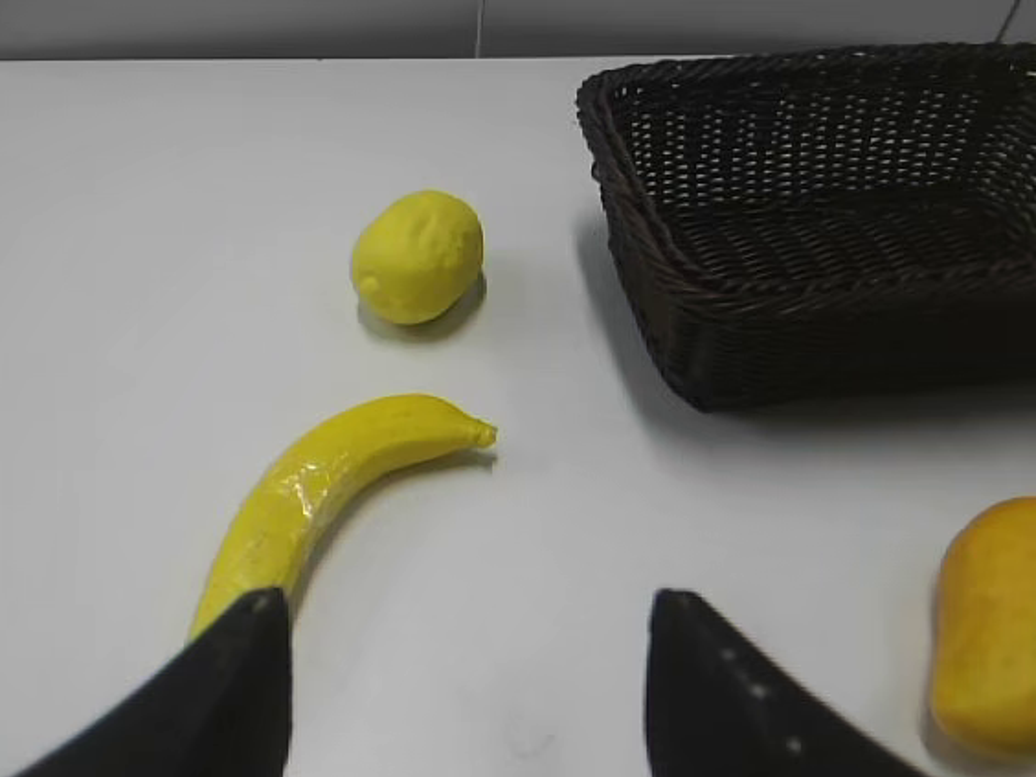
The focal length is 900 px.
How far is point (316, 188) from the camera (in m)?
0.583
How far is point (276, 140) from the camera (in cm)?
61.7
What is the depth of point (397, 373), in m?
0.476
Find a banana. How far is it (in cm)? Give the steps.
Position in the image: (329, 493)
Opposite edges: (208, 576), (453, 404)
Span in the image = √((453 - 208)² + (576 - 404)²) = 299 px
True span ≈ 13.6 cm
Distance from the camera = focal length × true span / span in the image = 900 × 13.6 / 299 = 40.9 cm
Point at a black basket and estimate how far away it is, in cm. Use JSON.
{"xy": [816, 241], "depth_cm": 54.3}
